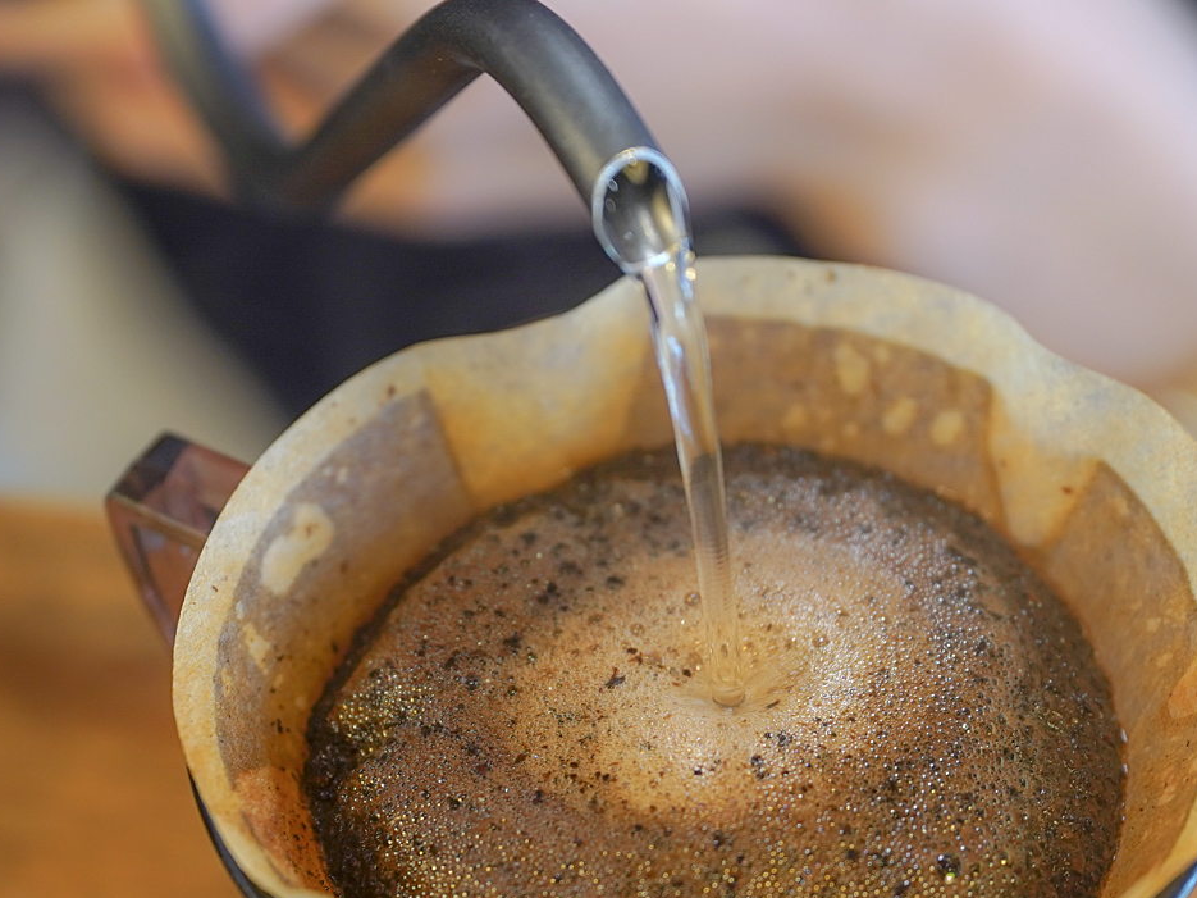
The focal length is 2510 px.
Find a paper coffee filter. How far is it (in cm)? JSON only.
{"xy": [796, 393], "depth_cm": 32.4}
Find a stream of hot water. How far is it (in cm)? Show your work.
Location: (684, 381)
Edges: (636, 149), (739, 703)
Size in pixels = √((739 − 636)² + (703 − 149)²) = 563 px
Physical size ≈ 6.3 cm
Depth = focal length × physical size ÷ size in pixels = 2510 × 6.3 ÷ 563 = 28.1 cm
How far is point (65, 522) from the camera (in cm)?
43.6
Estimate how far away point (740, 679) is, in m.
0.297
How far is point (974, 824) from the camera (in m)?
0.281
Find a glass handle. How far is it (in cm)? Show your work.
Location: (169, 519)
Edges: (163, 637), (187, 441)
Size in pixels = √((187 − 163)² + (637 − 441)²) = 197 px
Physical size ≈ 2.4 cm
Depth = focal length × physical size ÷ size in pixels = 2510 × 2.4 ÷ 197 = 30.6 cm
